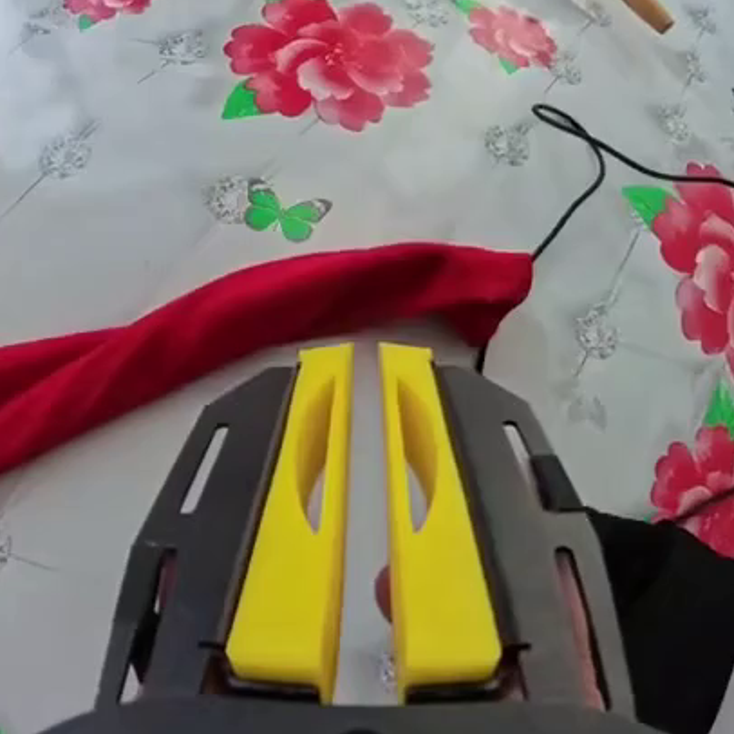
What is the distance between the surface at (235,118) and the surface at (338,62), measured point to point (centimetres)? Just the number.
12.2

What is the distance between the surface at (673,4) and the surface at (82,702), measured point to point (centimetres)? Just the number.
112.5

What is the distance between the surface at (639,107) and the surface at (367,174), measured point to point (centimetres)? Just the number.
37.0

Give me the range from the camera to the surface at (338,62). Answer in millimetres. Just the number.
439

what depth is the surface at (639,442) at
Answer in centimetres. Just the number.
42.5

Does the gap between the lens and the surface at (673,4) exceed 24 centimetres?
Yes.

